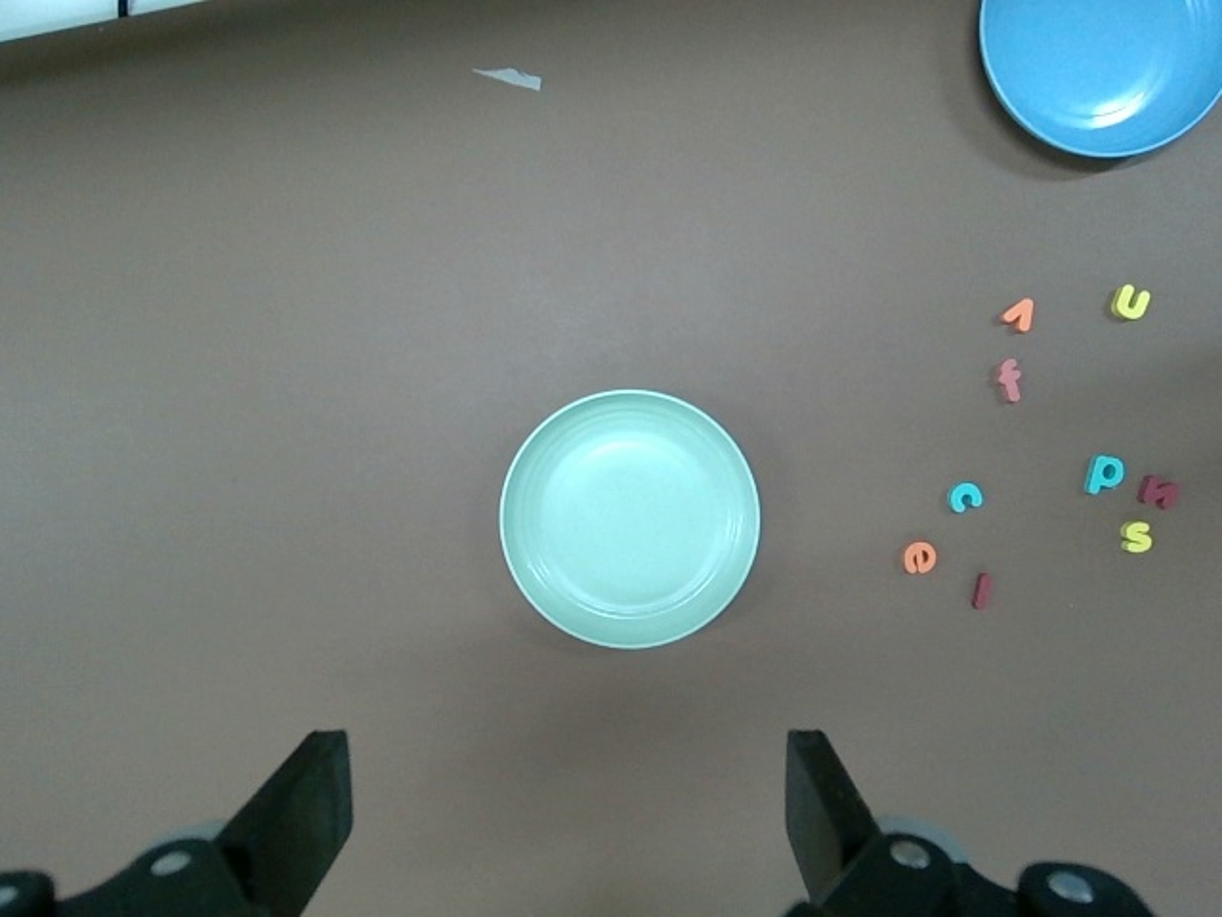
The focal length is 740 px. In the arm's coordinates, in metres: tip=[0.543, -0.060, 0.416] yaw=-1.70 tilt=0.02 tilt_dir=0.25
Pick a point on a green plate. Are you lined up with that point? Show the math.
Green plate: at (631, 501)
Where the gripper would land: (607, 507)
Gap right in the image ≈ 0.019 m
Gap up in the image ≈ 0.004 m
Image right, in the arm's axes = (cos(yaw), sin(yaw)) = (cos(-1.70), sin(-1.70)) = (-0.129, -0.992)
Image up, in the arm's axes = (-sin(yaw), cos(yaw)) = (0.992, -0.129)
Move = gap right · image right + gap up · image up = 0.019 · (-0.129, -0.992) + 0.004 · (0.992, -0.129) = (0.002, -0.019) m
Goal = tip + move = (0.543, -0.060) + (0.002, -0.019) = (0.545, -0.079) m
Length of the move = √(0.002² + (-0.019)²) = 0.019 m
Lined up (within 0.02 m)? 0.019 < 0.02, so yes
